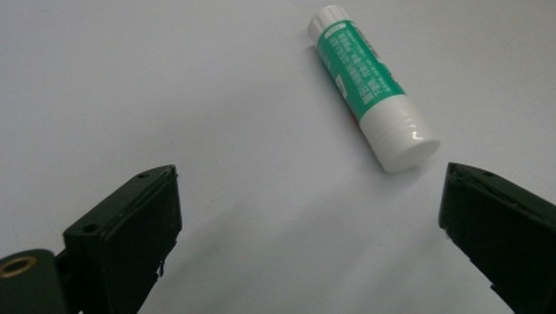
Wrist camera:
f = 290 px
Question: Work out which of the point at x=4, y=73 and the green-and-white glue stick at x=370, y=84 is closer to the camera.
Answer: green-and-white glue stick at x=370, y=84

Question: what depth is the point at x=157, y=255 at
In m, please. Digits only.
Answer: 0.075

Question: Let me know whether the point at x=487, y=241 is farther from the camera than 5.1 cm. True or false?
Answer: True

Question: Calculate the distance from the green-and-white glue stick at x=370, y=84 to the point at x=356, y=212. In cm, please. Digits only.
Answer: 5.8

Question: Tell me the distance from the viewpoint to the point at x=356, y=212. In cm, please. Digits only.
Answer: 12.8

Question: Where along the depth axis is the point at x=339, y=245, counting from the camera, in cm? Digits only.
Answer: 12.0

